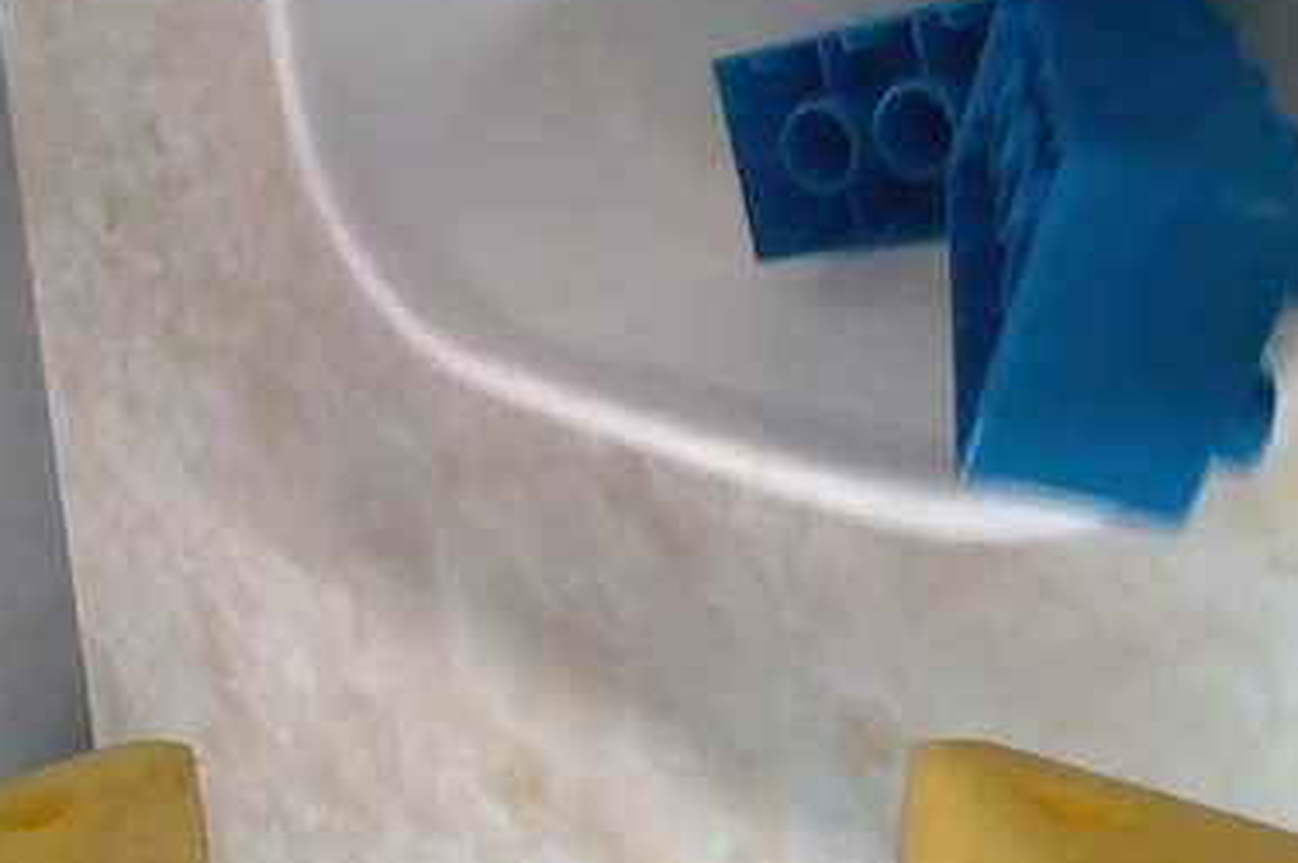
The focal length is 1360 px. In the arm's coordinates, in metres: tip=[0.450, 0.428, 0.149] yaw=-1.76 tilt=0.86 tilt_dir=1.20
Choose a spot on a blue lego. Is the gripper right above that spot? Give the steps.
Blue lego: pixel (1144, 212)
Spot straight below the gripper: (1054, 507)
Gap right in the picture ≈ 0.014 m
Gap up in the picture ≈ 0.036 m
Picture right, in the arm's axes = (cos(yaw), sin(yaw)) = (cos(-1.76), sin(-1.76)) = (-0.188, -0.982)
Picture up, in the arm's axes = (-sin(yaw), cos(yaw)) = (0.982, -0.188)
Move = gap right × picture right + gap up × picture up = 0.014 × (-0.188, -0.982) + 0.036 × (0.982, -0.188) = (0.033, -0.021) m
Goal = tip + move = (0.450, 0.428) + (0.033, -0.021) = (0.483, 0.407) m
Distance to move = √(0.033² + (-0.021)²) = 0.039 m
Lined up (within 0.02 m)? 0.039 ≥ 0.02, so no
